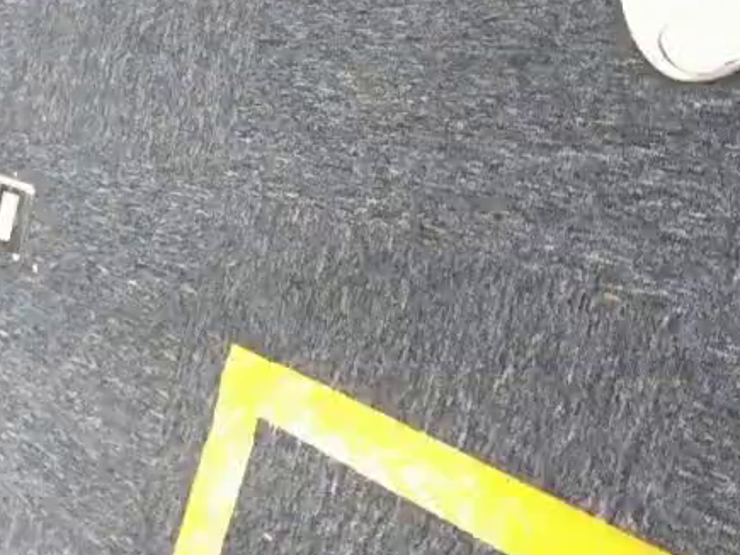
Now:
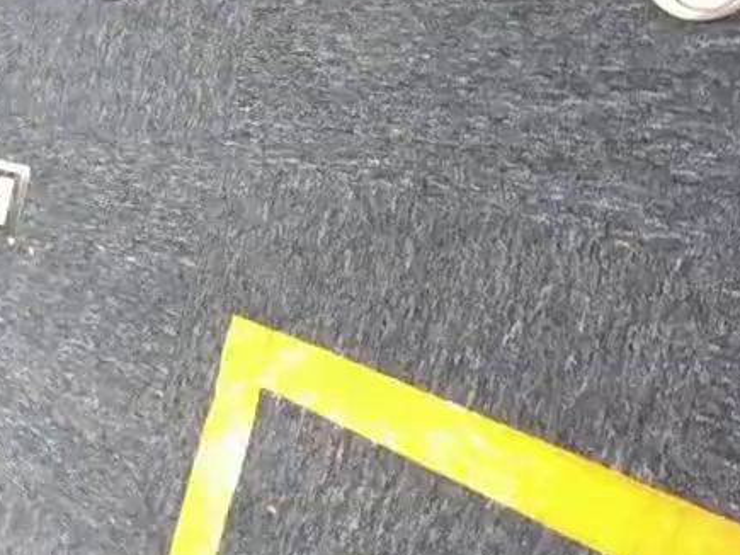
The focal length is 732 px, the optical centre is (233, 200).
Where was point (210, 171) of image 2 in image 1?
[210, 199]
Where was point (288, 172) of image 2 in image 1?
[287, 206]
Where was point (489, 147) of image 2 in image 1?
[484, 193]
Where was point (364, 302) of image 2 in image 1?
[360, 339]
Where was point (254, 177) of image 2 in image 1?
[254, 209]
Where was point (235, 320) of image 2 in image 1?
[234, 349]
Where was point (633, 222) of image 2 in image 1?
[623, 276]
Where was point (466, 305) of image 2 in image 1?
[459, 348]
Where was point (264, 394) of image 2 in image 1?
[261, 423]
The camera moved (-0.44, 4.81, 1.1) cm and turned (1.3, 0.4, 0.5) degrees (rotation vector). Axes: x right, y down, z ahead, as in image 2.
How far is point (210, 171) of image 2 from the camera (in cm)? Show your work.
Same point in image 1: (210, 199)
Lens distortion: small
Without the rotation = (210, 199) rotated by (-1.3, -0.4, -0.5) degrees = (205, 216)
Parallax in y = 216 - 171 = 45 px
Pixels from centre = 216 - 200 = 16 px
Depth = (focal length * move down - pixels from centre * move ahead) / parallax = (732 * 4.81 - 16 * 1.1) / 45 = (3520.92 - 17.6) / 45 = 3503.32 / 45 = 77.9 cm
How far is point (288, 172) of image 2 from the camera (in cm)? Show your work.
Same point in image 1: (287, 206)
Lens distortion: small
Without the rotation = (287, 206) rotated by (-1.3, -0.4, -0.5) degrees = (282, 222)
Parallax in y = 222 - 172 = 50 px
Pixels from centre = 222 - 200 = 22 px
Depth = (focal length * move down - pixels from centre * move ahead) / parallax = (732 * 4.81 - 22 * 1.1) / 50 = (3520.92 - 24.2) / 50 = 3496.72 / 50 = 69.9 cm
